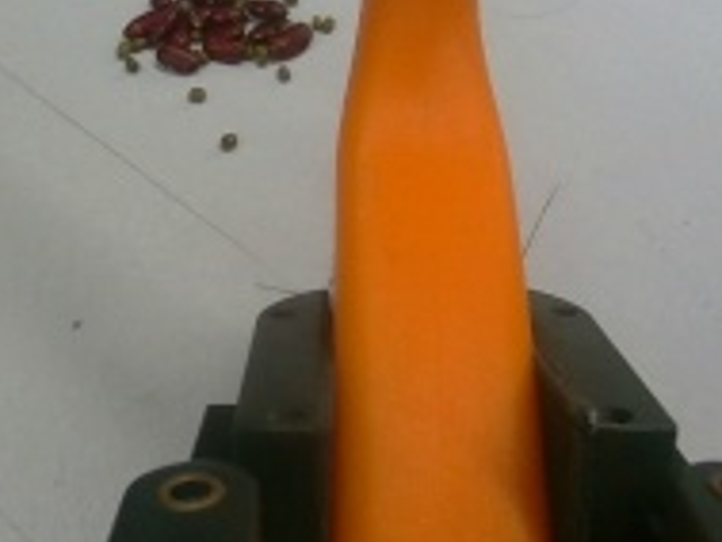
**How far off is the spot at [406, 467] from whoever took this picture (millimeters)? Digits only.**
83

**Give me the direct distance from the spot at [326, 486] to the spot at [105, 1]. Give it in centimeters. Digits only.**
25.7

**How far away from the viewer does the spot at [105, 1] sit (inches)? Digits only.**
11.5

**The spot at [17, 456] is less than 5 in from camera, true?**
No

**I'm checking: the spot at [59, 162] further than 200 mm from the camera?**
Yes

